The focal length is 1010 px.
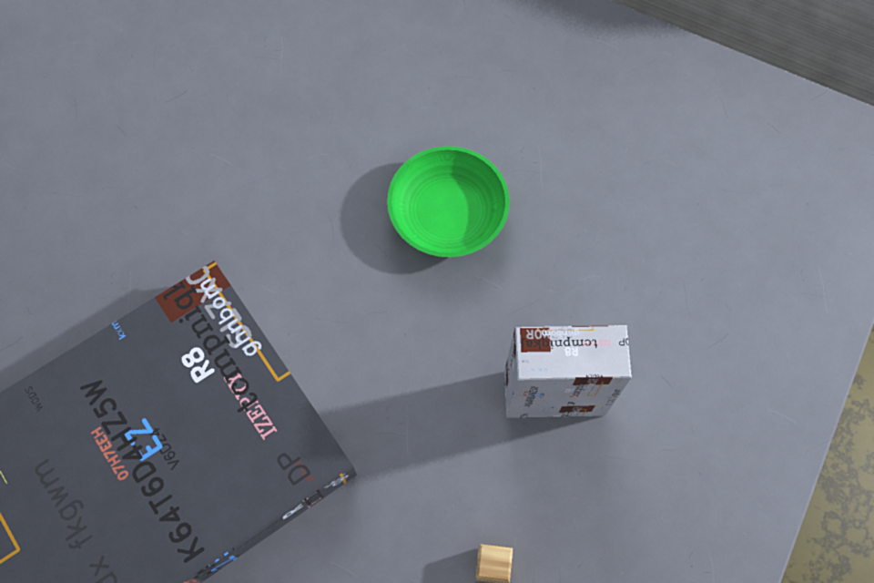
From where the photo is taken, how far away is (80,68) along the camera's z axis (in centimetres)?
76.2

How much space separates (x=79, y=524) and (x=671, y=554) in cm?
36.9

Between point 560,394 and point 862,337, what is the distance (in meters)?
0.23

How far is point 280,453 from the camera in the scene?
0.63 meters

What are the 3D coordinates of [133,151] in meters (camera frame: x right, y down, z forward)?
(-0.222, -0.102, 0.738)

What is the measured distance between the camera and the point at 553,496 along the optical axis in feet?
2.14

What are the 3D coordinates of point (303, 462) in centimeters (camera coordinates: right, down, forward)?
(-8.3, 10.7, 62.9)

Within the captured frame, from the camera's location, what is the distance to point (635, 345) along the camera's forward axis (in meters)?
0.69

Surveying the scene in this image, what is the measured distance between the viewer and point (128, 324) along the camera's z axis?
660 mm

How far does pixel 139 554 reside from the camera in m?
0.61

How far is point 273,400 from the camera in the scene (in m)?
0.64

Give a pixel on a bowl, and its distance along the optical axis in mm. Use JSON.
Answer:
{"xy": [448, 201], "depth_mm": 720}

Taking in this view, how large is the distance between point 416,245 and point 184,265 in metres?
0.16

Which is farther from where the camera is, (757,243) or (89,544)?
(757,243)

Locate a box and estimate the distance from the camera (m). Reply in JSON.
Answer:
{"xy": [565, 371], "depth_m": 0.582}

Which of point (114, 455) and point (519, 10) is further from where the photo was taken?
point (519, 10)

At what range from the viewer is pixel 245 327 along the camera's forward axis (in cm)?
66.0

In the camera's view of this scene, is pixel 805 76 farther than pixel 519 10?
Yes

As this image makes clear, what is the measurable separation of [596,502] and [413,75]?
0.34m
